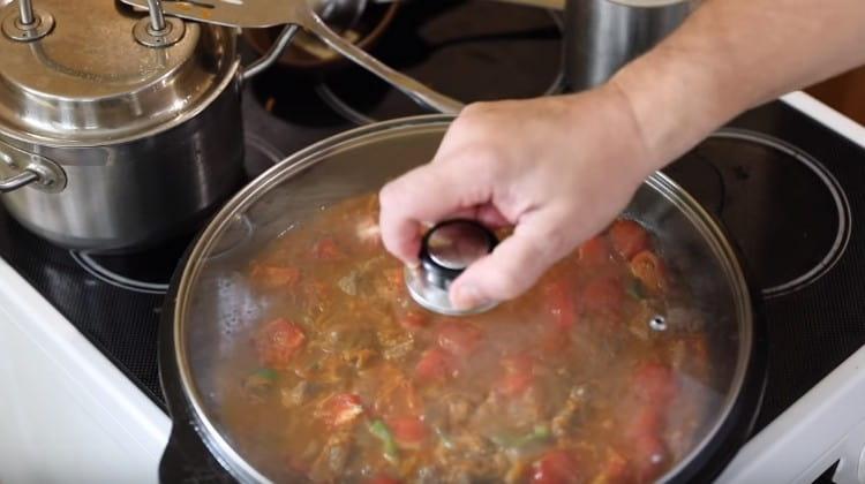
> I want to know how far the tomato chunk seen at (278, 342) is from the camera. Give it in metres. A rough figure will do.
0.84 m.
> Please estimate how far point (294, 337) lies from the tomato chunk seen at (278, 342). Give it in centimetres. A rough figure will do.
1 cm
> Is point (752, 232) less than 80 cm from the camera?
no
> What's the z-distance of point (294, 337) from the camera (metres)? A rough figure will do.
Roughly 0.84 m from the viewpoint.
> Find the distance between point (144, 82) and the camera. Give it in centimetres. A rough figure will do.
88 cm from the camera.
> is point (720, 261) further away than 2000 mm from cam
no
